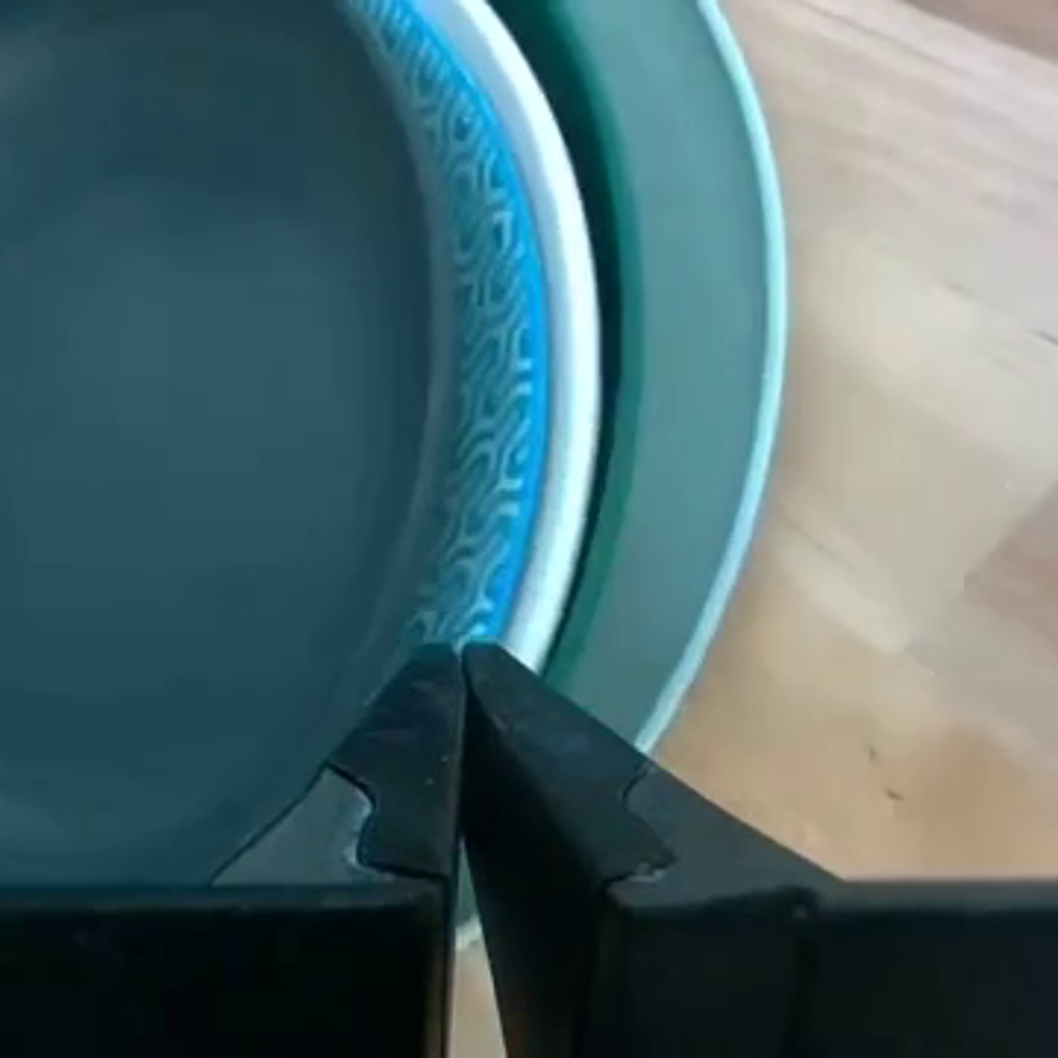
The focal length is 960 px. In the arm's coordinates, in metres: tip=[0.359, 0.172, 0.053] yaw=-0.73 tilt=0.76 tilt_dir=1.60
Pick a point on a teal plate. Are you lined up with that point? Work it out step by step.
Teal plate: pixel (639, 63)
Going straight down, the gripper lands at: (640, 686)
Gap right in the image ≈ 0.006 m
Gap up in the image ≈ 0.103 m
Image right, in the arm's axes = (cos(yaw), sin(yaw)) = (cos(-0.73), sin(-0.73)) = (0.745, -0.667)
Image up, in the arm's axes = (-sin(yaw), cos(yaw)) = (0.667, 0.745)
Move = gap right * image right + gap up * image up = 0.006 * (0.745, -0.667) + 0.103 * (0.667, 0.745) = (0.073, 0.073) m
New position = tip + move = (0.359, 0.172) + (0.073, 0.073) = (0.432, 0.245) m
Length of the move = sqrt(0.073^2 + 0.073^2) = 0.103 m
Lined up (within 0.02 m)? 0.103 >= 0.02, so no
